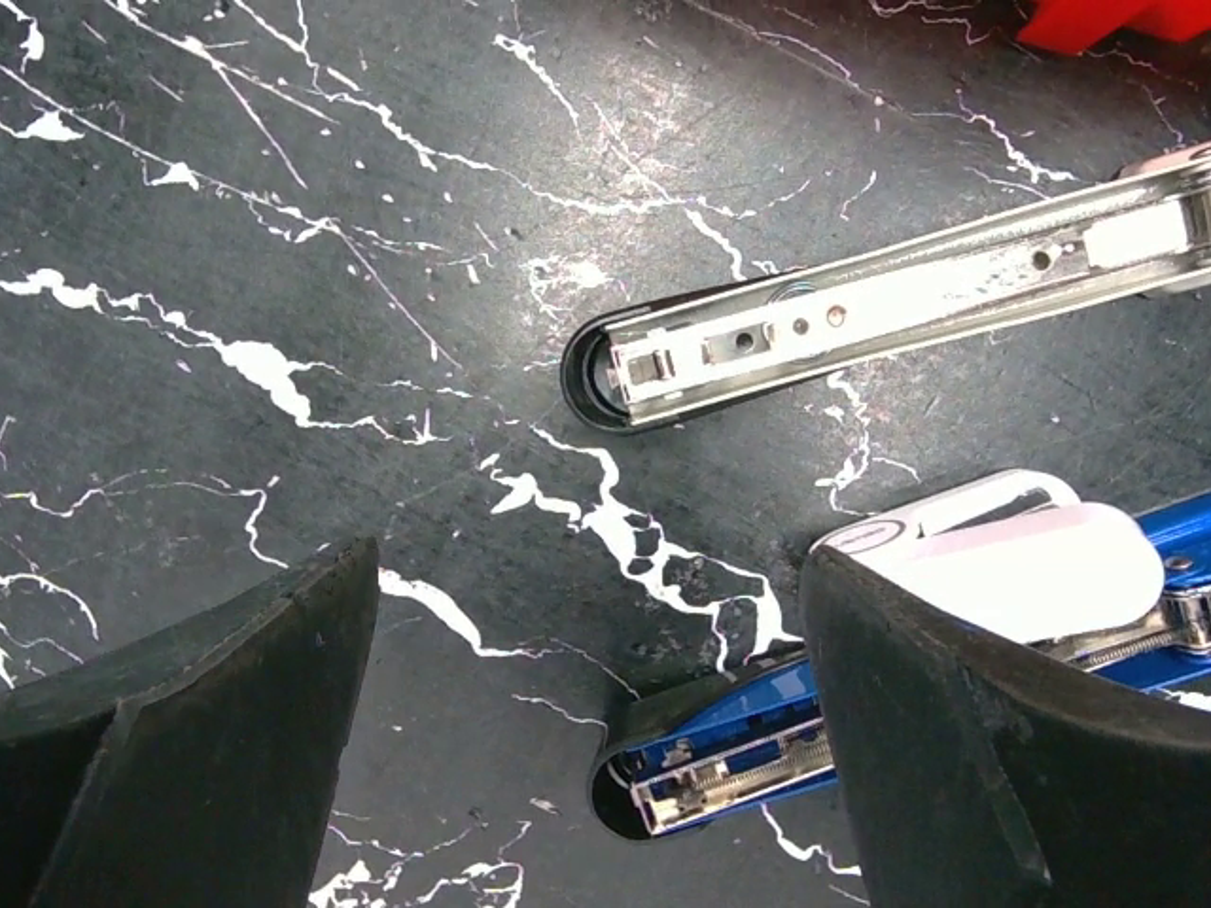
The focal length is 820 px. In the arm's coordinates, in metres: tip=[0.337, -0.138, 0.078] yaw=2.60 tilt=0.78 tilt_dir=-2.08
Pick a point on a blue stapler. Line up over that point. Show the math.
Blue stapler: pixel (1151, 596)
Spot straight below the gripper: (596, 508)
Error right in the picture ≈ 0.109 m
Error up in the picture ≈ -0.009 m
Picture right, in the arm's axes = (cos(yaw), sin(yaw)) = (cos(2.60), sin(2.60)) = (-0.857, 0.516)
Picture up, in the arm's axes = (-sin(yaw), cos(yaw)) = (-0.516, -0.857)
Move = error right * picture right + error up * picture up = 0.109 * (-0.857, 0.516) + (-0.009) * (-0.516, -0.857) = (-0.089, 0.064) m
New position = tip + move = (0.337, -0.138) + (-0.089, 0.064) = (0.248, -0.074) m
Distance to move = sqrt((-0.089)^2 + 0.064^2) = 0.110 m
Lined up before moving (within 0.02 m)? 0.110 >= 0.02, so no
